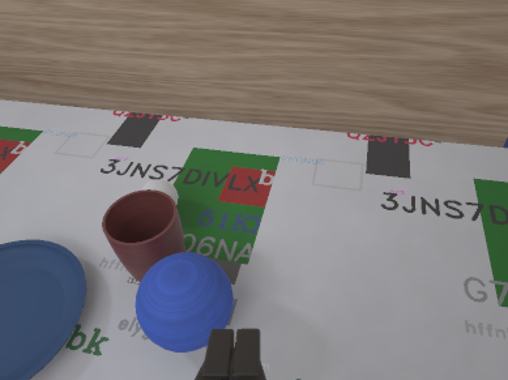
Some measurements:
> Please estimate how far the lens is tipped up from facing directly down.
45 deg
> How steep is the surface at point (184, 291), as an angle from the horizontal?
23 deg
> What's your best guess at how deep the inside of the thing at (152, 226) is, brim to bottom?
0.051 meters
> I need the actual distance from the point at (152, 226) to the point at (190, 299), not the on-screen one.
0.119 meters
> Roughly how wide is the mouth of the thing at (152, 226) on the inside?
0.051 meters
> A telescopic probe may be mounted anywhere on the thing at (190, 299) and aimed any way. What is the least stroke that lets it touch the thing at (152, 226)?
0.009 meters
